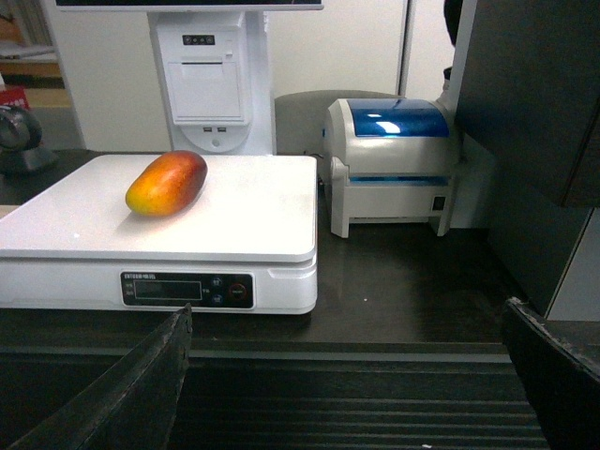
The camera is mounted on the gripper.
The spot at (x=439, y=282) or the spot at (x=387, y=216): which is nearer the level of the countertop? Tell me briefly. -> The one that's lower is the spot at (x=439, y=282).
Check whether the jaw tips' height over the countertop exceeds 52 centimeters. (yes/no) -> No.
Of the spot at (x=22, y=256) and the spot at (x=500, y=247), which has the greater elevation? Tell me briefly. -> Of the spot at (x=22, y=256) and the spot at (x=500, y=247), the spot at (x=22, y=256) is higher.
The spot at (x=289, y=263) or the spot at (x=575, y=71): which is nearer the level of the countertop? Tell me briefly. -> Of the spot at (x=289, y=263) and the spot at (x=575, y=71), the spot at (x=289, y=263) is lower.
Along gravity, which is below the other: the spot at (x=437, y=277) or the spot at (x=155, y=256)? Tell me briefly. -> Of the spot at (x=437, y=277) and the spot at (x=155, y=256), the spot at (x=437, y=277) is lower.
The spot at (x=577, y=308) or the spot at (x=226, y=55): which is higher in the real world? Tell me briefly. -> Of the spot at (x=577, y=308) and the spot at (x=226, y=55), the spot at (x=226, y=55) is higher.
